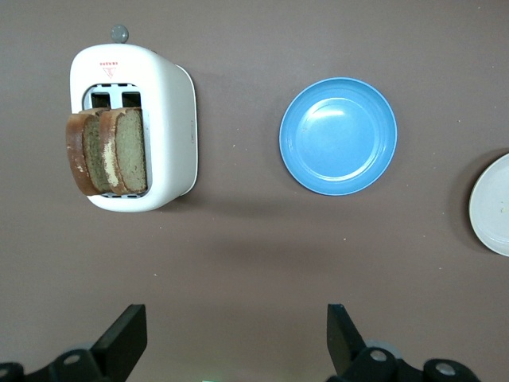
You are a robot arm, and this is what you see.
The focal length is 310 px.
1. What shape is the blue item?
Round, like a disc
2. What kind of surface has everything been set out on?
Everything sits on a plain, flat grey-brown surface.
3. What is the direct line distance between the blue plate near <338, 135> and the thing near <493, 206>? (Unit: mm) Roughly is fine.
306 millimetres
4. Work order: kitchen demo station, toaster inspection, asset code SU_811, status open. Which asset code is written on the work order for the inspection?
The asset code on the work order is SU_811.
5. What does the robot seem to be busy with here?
Making or serving toast
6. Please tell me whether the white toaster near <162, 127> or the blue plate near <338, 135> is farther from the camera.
the blue plate
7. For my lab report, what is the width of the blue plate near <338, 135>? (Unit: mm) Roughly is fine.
199 millimetres
